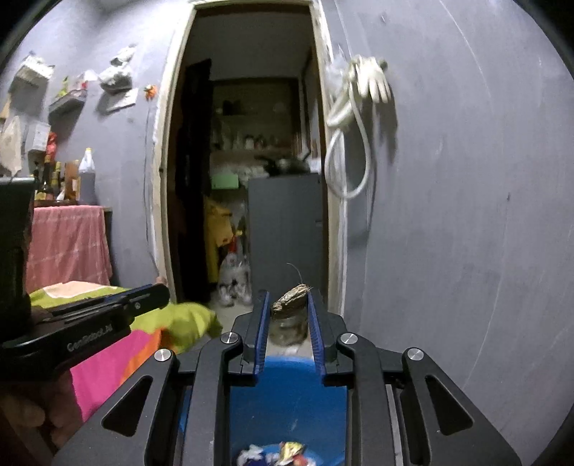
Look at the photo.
In camera coordinates, the point at (448,171) has a depth of 37 cm.
The range from the camera to the point at (155,380) is 5 cm.
From the viewpoint of this photo, the point at (280,112) is 192 cm away.
The distance from the camera to the point at (352,194) is 72 cm.
Comparing how far the point at (209,296) and the point at (258,402) are from the camera, the farther is the point at (209,296).
